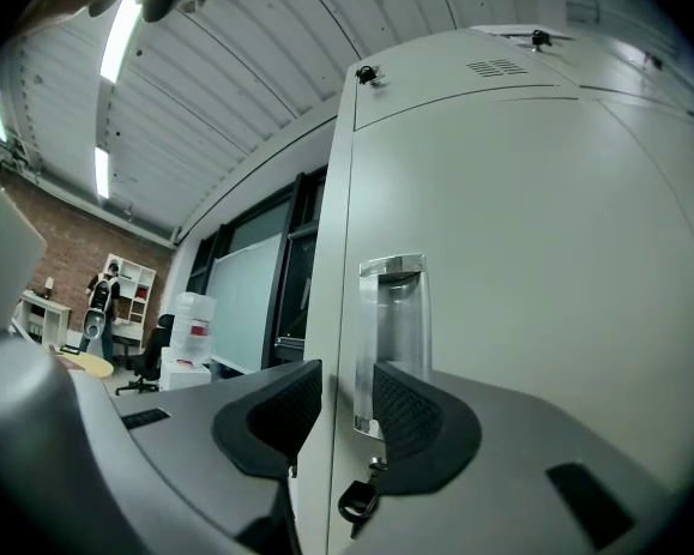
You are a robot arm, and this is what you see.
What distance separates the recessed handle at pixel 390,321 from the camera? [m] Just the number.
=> 0.098
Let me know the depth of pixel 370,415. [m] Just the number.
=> 0.102
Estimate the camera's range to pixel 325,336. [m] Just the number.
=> 0.116
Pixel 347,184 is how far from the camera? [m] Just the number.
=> 0.152
